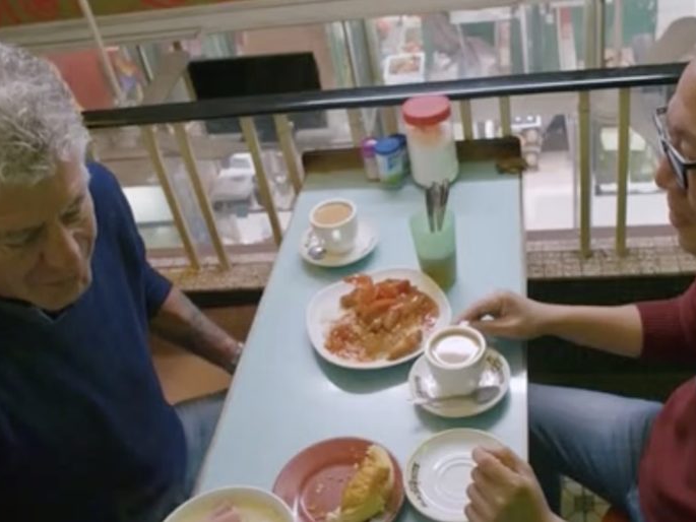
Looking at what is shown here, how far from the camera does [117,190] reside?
1520 mm

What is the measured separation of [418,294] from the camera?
4.92ft

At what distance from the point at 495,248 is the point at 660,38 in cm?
121

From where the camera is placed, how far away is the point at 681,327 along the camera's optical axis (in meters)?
1.45

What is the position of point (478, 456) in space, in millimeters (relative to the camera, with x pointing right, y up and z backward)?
(178, -268, -1152)

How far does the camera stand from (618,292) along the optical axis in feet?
6.75

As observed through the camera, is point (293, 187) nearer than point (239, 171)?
Yes

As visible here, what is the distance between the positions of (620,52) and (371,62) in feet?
2.47

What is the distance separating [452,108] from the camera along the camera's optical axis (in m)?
1.91

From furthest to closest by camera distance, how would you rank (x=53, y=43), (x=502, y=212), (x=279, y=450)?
(x=53, y=43) → (x=502, y=212) → (x=279, y=450)

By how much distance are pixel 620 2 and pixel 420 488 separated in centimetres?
170

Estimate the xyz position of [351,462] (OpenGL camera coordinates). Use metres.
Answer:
(0.00, -0.30, -1.26)

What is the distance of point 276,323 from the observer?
4.98ft

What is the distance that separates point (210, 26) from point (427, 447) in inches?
66.7

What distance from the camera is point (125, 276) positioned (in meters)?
1.53

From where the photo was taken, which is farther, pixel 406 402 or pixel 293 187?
pixel 293 187

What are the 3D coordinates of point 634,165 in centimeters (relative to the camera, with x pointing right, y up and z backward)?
(83, 28, -244)

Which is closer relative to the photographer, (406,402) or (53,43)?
(406,402)

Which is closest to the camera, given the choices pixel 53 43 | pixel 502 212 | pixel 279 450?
pixel 279 450

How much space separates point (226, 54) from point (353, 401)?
1.70 m

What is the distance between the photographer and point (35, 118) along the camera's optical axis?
107 cm

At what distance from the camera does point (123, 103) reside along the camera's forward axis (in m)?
2.75

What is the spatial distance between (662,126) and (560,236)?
108cm
